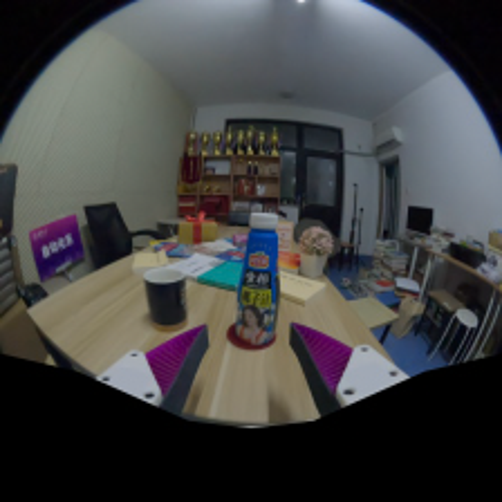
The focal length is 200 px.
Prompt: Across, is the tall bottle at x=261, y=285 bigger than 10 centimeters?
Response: no

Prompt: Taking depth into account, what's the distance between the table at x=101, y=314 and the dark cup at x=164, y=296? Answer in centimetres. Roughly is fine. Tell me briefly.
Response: ~19 centimeters

